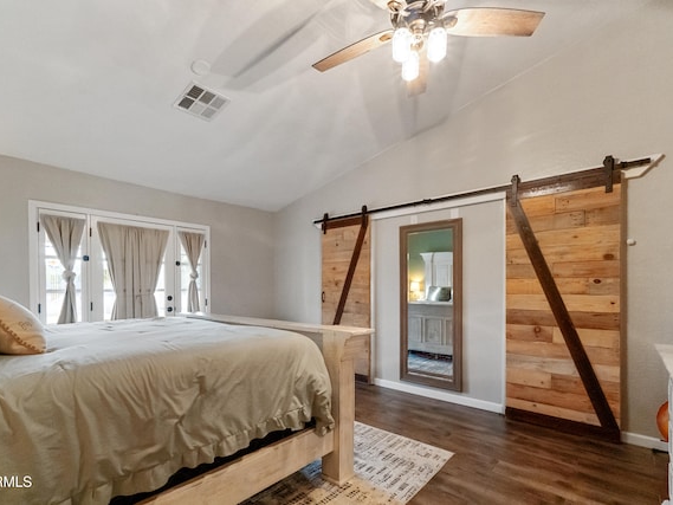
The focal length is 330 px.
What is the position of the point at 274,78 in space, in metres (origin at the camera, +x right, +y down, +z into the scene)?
(-0.53, -1.49, 2.82)

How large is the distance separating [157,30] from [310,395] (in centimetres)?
257

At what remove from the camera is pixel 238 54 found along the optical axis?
2492 mm

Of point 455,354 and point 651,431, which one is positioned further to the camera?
point 455,354

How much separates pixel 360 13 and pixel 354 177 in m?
2.28

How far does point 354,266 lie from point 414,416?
1928 mm

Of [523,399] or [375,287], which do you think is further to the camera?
[375,287]

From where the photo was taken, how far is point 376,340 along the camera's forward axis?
167 inches

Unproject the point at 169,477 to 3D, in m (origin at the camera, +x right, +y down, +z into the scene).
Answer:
(-0.69, 0.93, 1.34)

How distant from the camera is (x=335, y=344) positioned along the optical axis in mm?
2059

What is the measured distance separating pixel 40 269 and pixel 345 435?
3.33 metres

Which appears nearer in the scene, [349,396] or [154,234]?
[349,396]

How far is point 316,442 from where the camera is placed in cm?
198

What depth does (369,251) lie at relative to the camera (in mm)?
4303

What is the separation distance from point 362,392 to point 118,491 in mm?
3038

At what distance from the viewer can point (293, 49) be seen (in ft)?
8.38

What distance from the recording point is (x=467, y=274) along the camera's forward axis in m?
3.59

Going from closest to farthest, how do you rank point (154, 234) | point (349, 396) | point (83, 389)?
1. point (83, 389)
2. point (349, 396)
3. point (154, 234)

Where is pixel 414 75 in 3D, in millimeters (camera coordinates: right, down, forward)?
(449, -1025, 1932)

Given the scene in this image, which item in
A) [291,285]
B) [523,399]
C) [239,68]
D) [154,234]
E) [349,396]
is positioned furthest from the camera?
[291,285]

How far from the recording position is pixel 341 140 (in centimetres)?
389

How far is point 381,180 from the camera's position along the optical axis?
430cm

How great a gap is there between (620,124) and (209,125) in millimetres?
3662
